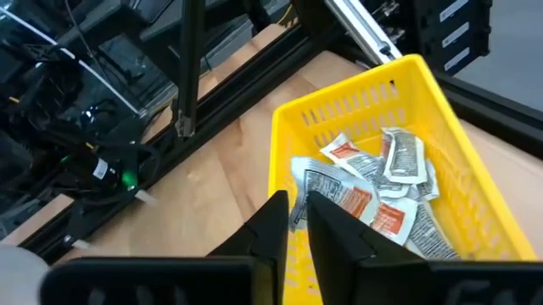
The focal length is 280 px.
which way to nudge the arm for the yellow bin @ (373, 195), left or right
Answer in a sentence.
From the hand's current position, the yellow bin @ (373, 195) is to the right.
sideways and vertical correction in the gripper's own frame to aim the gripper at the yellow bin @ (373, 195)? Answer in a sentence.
The sideways and vertical offset from the gripper's axis to the yellow bin @ (373, 195) is 5.6 cm to the right and 3.2 cm down.
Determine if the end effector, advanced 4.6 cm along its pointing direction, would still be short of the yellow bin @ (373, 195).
yes
